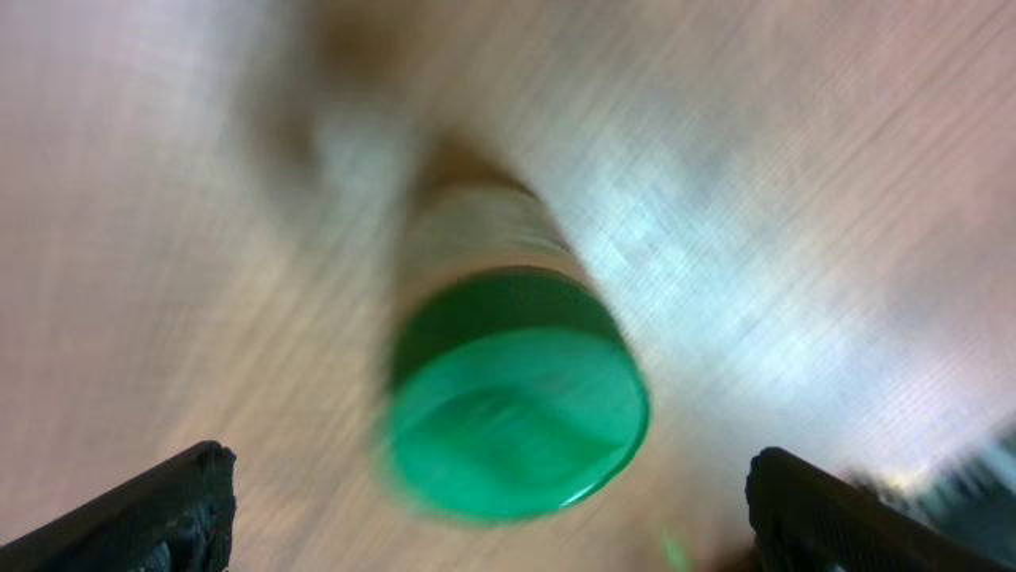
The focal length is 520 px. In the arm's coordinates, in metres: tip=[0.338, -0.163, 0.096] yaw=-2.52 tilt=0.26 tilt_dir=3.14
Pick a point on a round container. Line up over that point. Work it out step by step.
Round container: at (519, 418)
Going straight down, the gripper lands at: (485, 402)
Error right in the picture ≈ 0.008 m
Error up in the picture ≈ -0.007 m
Picture right, in the arm's axes = (cos(yaw), sin(yaw)) = (cos(-2.52), sin(-2.52)) = (-0.813, -0.582)
Picture up, in the arm's axes = (-sin(yaw), cos(yaw)) = (0.582, -0.813)
Move = error right × picture right + error up × picture up = 0.008 × (-0.813, -0.582) + (-0.007) × (0.582, -0.813) = (-0.011, 0.001) m
New position = tip + move = (0.338, -0.163) + (-0.011, 0.001) = (0.327, -0.162) m
Distance to move = √((-0.011)² + 0.001²) = 0.011 m
Already lined up (within 0.02 m)? 0.011 < 0.02, so yes
